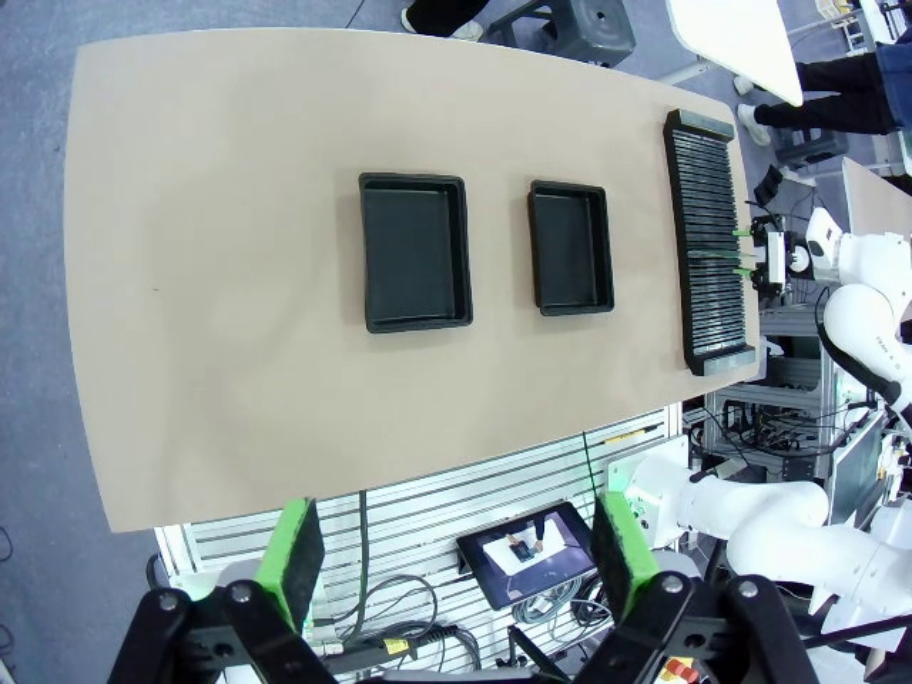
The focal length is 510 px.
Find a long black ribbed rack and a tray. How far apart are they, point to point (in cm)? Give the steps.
Long black ribbed rack: pixel (698, 141), depth: about 84.1 cm
Tray: pixel (416, 238), depth: about 63.8 cm
Gap in the image plane: about 56.6 cm
Depth gap = 84.1 - 63.8 = 20.3 cm
Total distance = sqrt(gap in the image plane^2 + depth gap^2) = sqrt(56.6^2 + 20.3^2) = 60.1 cm
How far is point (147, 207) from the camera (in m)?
0.491
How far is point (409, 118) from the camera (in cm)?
62.2
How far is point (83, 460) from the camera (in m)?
1.143
